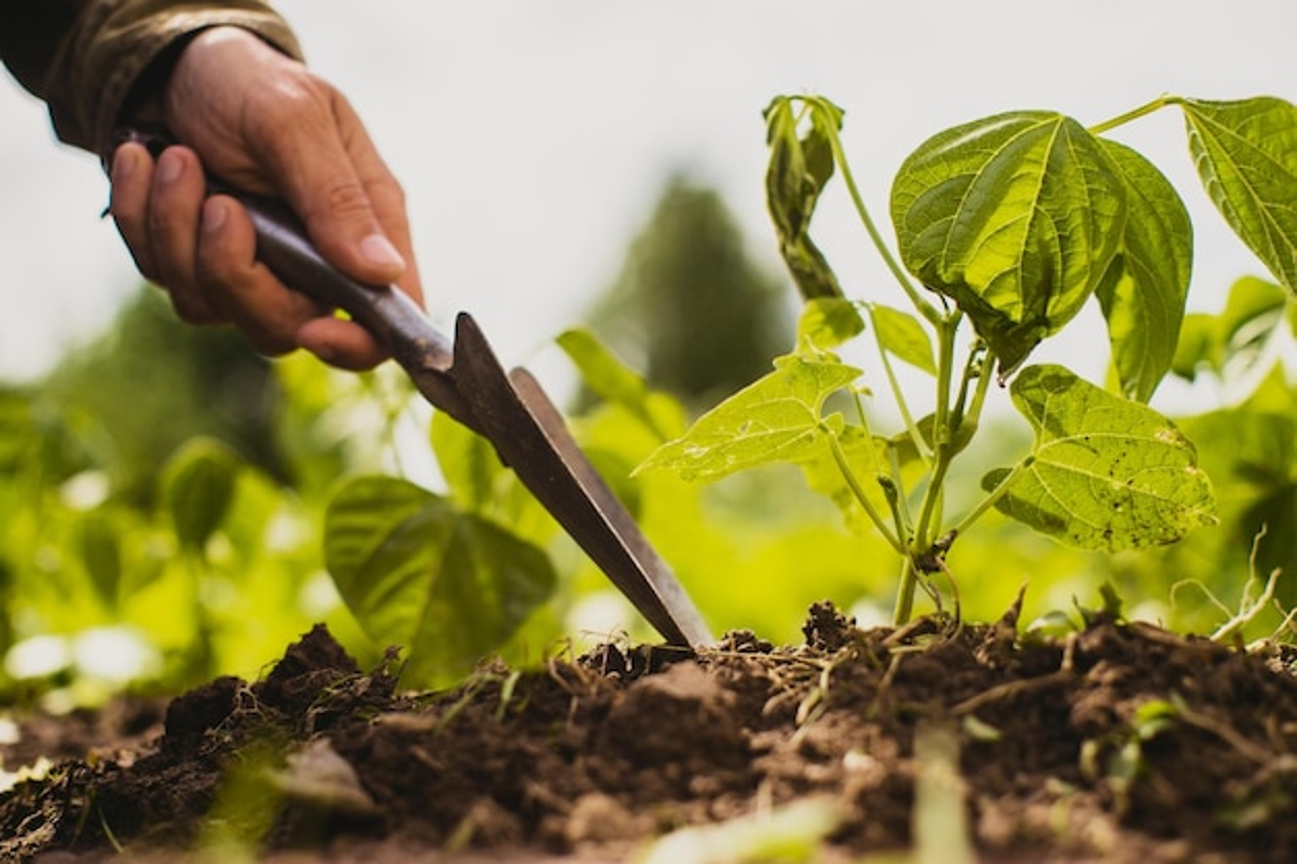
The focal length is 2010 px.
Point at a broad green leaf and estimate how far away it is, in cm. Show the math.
Position in the image: (1012, 222)
Endpoints: (999, 114), (1022, 361)
Span in the image = √((1022 - 999)² + (361 - 114)²) = 248 px
Real span ≈ 7.6 cm
Distance from the camera = focal length × real span / span in the image = 2010 × 7.6 / 248 = 61.6 cm
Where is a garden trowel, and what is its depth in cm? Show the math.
Position in the image: (487, 413)
Endpoints: (127, 135), (711, 637)
Span in the image = √((711 - 127)² + (637 - 135)²) = 770 px
Real span ≈ 27.6 cm
Distance from the camera = focal length × real span / span in the image = 2010 × 27.6 / 770 = 72.0 cm
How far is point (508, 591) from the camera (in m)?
0.897
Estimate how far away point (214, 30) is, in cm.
89.9
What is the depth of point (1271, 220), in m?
0.638
